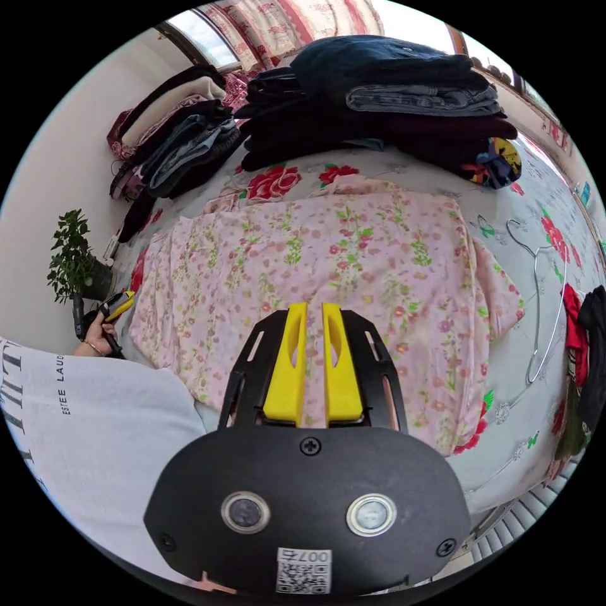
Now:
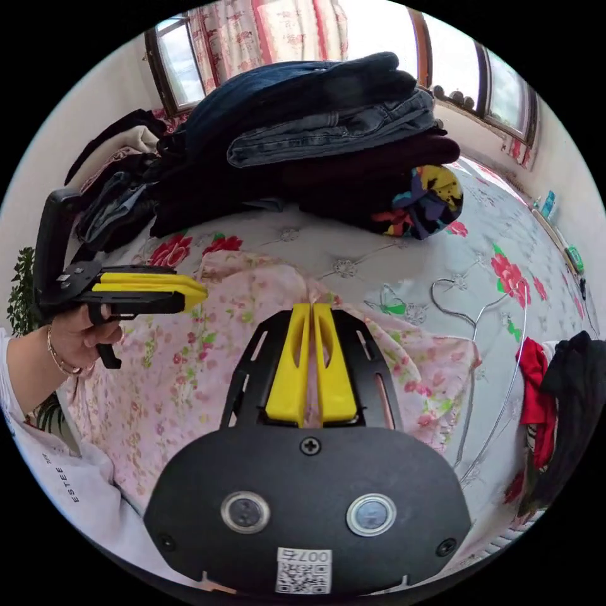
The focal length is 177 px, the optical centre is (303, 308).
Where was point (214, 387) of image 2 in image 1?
[378, 269]
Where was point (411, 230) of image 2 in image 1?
[489, 180]
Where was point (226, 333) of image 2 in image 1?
[380, 229]
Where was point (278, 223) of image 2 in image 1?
[384, 160]
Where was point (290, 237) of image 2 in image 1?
[401, 171]
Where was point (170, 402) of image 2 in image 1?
[326, 290]
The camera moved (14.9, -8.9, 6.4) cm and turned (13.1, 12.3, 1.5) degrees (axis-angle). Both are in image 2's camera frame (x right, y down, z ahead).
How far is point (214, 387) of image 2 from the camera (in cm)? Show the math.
Match in image 1: (378, 269)
Lens distortion: too large to triangulate
Depth ≈ 17.5 cm
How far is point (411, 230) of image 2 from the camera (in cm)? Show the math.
Match in image 1: (489, 180)
Lens distortion: too large to triangulate
Depth ≈ 24.3 cm
